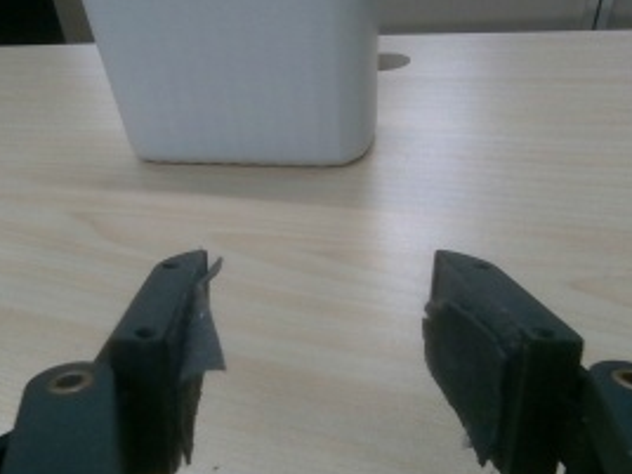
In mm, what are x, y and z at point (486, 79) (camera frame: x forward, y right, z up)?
(375, 119, 111)

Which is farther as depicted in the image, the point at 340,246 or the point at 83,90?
the point at 83,90

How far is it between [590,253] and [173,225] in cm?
18.1

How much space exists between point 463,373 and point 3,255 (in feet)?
0.759

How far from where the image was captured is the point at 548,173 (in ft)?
0.856

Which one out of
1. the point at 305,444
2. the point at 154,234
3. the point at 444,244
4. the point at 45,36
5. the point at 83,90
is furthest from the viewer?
the point at 45,36

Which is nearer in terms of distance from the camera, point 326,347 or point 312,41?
point 326,347

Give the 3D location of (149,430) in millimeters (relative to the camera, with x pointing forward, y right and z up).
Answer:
(71, -24, -28)

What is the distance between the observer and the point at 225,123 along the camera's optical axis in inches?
10.81

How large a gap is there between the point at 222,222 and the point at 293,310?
73 millimetres

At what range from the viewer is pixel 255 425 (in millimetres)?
152

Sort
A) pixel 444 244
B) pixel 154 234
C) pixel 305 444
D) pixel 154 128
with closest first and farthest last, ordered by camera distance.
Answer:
1. pixel 305 444
2. pixel 444 244
3. pixel 154 234
4. pixel 154 128

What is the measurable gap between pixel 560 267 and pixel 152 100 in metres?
0.214

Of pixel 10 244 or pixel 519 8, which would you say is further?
pixel 519 8

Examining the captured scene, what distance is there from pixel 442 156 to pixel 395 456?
0.593 ft

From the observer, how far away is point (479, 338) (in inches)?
3.19

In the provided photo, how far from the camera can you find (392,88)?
373 millimetres

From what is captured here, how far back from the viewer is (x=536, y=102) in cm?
33.3

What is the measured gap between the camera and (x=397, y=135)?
1.015 feet

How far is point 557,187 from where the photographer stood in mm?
249

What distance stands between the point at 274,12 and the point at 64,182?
15.8 cm

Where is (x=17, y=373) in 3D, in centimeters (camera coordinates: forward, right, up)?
(17.4, -10.7, -4.9)

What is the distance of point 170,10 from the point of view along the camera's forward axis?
242mm
